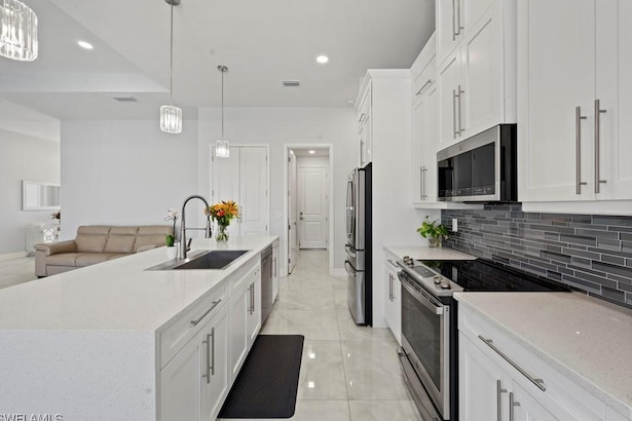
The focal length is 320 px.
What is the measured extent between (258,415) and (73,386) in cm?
118

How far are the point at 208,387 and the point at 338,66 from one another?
3758 millimetres

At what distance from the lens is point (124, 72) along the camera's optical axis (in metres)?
4.94

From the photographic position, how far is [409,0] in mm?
2776

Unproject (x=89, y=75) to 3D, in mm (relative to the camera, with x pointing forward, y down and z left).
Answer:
(5007, -2078, 3477)

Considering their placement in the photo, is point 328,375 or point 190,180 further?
point 190,180

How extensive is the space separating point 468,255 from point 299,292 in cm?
275

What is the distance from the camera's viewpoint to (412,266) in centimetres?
213

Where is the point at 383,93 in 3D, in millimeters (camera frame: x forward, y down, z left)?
(3234, -1175, -684)

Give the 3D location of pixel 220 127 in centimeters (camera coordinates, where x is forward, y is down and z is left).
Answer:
(587, -150, 174)

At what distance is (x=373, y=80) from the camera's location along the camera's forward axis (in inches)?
127

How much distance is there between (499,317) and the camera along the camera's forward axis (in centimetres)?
115

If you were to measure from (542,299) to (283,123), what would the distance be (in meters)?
5.14

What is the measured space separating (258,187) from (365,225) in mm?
3090

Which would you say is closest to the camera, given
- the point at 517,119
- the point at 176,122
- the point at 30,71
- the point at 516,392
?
the point at 516,392

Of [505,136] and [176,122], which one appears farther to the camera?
[176,122]

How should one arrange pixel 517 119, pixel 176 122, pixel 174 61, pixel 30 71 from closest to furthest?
1. pixel 517 119
2. pixel 176 122
3. pixel 174 61
4. pixel 30 71

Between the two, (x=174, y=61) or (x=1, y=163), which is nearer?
(x=174, y=61)

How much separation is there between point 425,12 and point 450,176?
5.72 feet

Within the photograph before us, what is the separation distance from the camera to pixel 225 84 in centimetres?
469

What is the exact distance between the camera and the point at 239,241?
3.67 metres

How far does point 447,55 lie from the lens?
2.19m

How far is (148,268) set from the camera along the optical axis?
6.62ft
